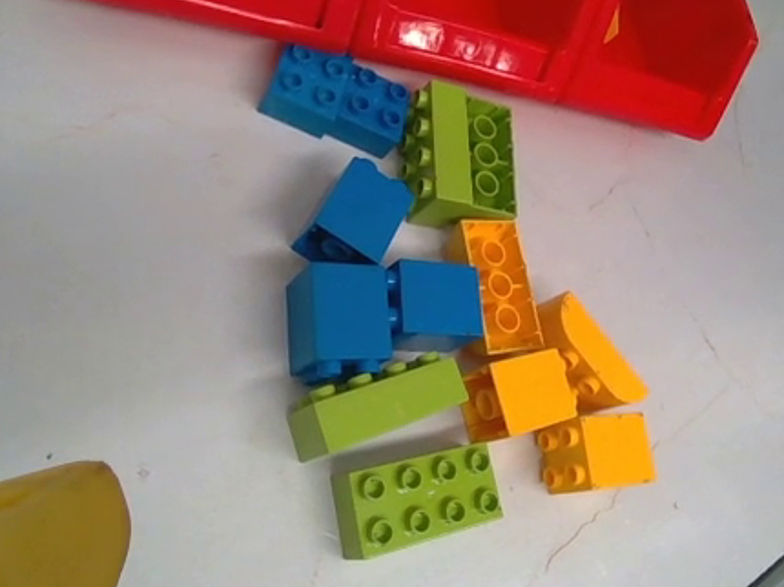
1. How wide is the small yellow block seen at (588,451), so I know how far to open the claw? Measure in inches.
1.2
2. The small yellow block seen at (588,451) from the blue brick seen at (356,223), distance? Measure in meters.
0.141
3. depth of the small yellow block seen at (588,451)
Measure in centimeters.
31.2
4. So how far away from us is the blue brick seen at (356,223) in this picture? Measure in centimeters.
29.3
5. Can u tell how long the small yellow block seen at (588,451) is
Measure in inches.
1.9
